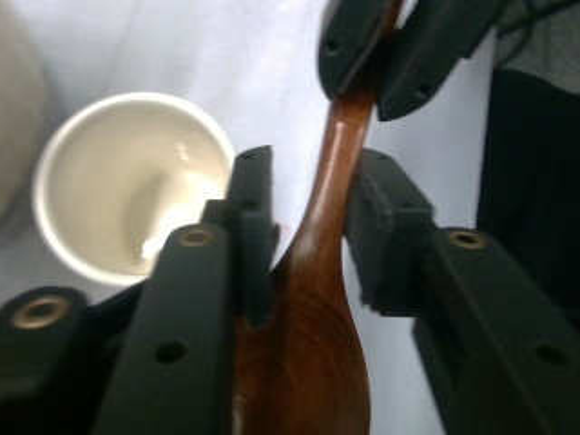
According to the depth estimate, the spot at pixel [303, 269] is 8.5 centimeters from the camera.
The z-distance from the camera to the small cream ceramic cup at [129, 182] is 16.7 centimeters.
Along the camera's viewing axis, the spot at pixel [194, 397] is 4.7 centimeters out.
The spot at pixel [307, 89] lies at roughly 21.0 centimeters from the camera.
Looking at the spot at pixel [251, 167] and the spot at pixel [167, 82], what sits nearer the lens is the spot at pixel [251, 167].
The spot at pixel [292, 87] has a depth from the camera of 21.0 centimeters.
